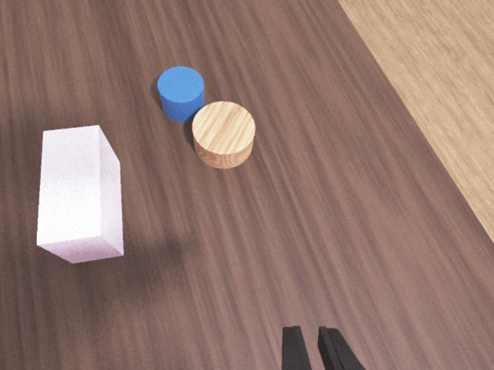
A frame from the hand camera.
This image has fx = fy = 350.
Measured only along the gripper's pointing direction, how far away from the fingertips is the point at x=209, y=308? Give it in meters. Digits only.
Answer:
0.119
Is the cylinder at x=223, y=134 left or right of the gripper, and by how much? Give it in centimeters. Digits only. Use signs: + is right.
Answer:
-3.7
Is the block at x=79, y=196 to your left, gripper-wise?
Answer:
yes
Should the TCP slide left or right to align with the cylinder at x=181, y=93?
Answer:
left
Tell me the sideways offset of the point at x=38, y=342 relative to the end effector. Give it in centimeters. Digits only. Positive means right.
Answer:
-15.1
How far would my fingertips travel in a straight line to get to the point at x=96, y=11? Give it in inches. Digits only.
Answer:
14.1
